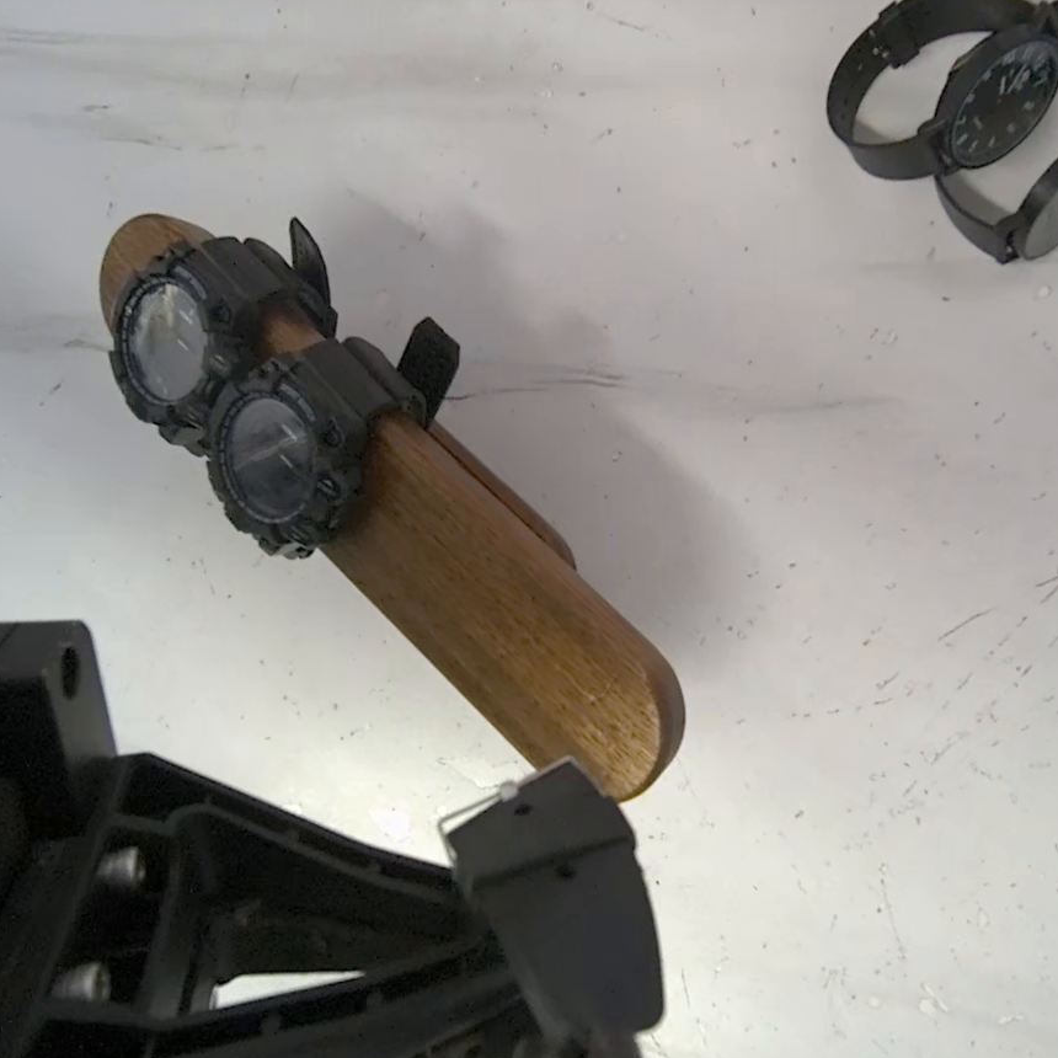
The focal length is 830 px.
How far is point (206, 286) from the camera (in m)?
0.259
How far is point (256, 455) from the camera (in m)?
0.262
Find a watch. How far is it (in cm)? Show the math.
Position in the image: (997, 92)
Edges: (888, 6), (1024, 136)
Size in pixels = √((1024 - 888)² + (136 - 6)²) = 188 px
Actual size ≈ 6.6 cm
Distance from the camera = focal length · actual size / size in pixels = 830 · 6.6 / 188 = 29.1 cm
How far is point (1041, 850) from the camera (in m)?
0.295
